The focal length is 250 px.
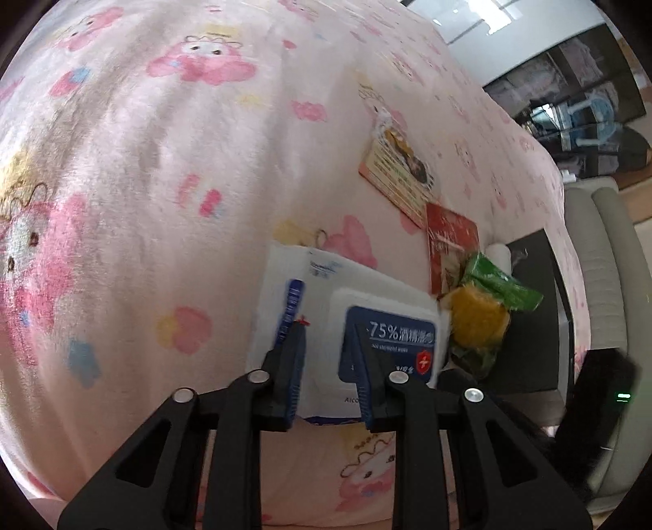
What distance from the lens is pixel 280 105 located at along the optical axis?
0.149 meters

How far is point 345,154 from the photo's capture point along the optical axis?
0.583ft

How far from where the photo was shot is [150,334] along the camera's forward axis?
0.086 metres

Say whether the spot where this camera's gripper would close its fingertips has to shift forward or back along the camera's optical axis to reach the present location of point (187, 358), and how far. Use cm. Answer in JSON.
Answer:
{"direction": "back", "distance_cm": 3.7}

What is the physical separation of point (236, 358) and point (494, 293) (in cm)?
20.8

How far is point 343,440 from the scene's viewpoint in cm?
12.9

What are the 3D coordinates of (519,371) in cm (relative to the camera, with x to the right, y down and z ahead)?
(21.2, 11.4, 19.4)

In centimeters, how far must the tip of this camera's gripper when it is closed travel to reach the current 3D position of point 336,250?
5.0

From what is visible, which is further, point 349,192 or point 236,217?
point 349,192

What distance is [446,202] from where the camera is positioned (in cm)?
25.6

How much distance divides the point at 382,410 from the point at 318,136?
171mm

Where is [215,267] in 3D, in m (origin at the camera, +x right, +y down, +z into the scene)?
(-0.051, 0.001, 0.110)

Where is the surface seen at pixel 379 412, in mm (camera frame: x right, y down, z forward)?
(17, 45, 66)

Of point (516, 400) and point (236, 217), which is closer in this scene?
point (236, 217)

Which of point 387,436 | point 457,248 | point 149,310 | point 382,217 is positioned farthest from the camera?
point 457,248

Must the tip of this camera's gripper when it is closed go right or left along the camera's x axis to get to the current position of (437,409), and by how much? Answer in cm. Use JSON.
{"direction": "right", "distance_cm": 3.6}

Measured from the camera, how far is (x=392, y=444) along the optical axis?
0.479 feet

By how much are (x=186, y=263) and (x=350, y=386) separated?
4.03 inches

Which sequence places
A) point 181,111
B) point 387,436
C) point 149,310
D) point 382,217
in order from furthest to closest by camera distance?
point 382,217 → point 387,436 → point 181,111 → point 149,310

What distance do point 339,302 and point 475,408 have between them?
8.6cm

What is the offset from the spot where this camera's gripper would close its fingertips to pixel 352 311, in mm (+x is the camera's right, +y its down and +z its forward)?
(15, -11, 2)

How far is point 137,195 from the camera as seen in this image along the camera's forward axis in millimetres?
92

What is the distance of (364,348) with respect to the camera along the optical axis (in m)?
0.099

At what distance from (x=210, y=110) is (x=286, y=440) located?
0.640 ft

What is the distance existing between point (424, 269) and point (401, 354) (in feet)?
0.296

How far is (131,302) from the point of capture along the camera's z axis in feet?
0.274

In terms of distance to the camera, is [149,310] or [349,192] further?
[349,192]
